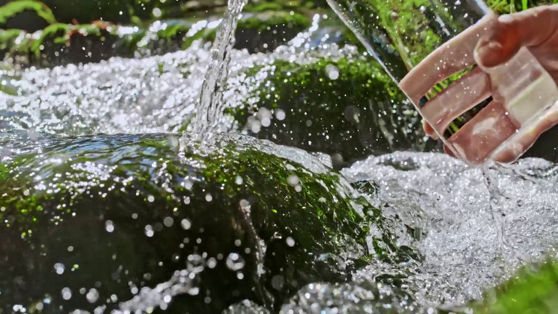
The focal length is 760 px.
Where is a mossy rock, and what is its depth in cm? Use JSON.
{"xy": [332, 109], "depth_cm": 89.3}
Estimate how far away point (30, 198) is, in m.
0.515
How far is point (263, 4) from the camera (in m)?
1.139
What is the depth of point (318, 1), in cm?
109.7
